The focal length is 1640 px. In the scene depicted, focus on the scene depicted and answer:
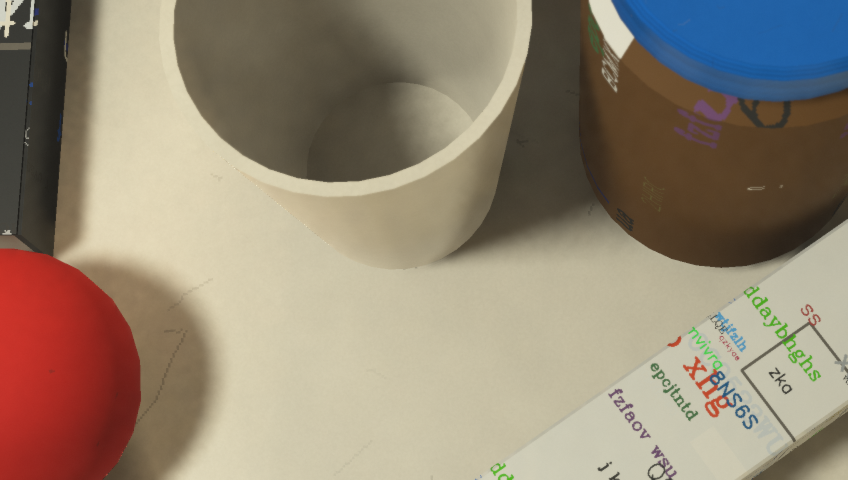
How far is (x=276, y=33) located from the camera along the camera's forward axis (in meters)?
0.394

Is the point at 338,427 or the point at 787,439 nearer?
the point at 787,439

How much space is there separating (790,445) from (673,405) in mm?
28

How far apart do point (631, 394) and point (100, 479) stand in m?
0.130

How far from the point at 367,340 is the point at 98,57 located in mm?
112

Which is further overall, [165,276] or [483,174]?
[165,276]

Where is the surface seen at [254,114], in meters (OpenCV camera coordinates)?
(-0.041, -0.030, 0.394)

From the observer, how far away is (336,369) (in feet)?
1.406

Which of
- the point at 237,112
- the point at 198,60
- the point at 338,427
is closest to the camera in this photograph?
the point at 198,60

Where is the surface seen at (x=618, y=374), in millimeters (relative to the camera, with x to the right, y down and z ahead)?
(50, 35, 422)

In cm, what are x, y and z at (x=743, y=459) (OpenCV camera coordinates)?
(7.3, 5.0, 37.3)

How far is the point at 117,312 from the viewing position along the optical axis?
403 millimetres

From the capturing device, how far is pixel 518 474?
0.376 metres

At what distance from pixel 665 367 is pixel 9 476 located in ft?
0.502

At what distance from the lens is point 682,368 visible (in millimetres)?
379

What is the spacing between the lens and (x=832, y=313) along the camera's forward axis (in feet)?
1.245

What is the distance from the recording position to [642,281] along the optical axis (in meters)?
0.428

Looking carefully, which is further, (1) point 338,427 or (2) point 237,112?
(1) point 338,427

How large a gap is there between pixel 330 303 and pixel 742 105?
0.154 metres

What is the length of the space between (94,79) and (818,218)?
0.200 metres

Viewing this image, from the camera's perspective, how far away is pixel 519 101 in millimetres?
443

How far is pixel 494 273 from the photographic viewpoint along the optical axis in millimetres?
431

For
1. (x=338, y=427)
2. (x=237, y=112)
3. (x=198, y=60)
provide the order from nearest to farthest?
(x=198, y=60) → (x=237, y=112) → (x=338, y=427)
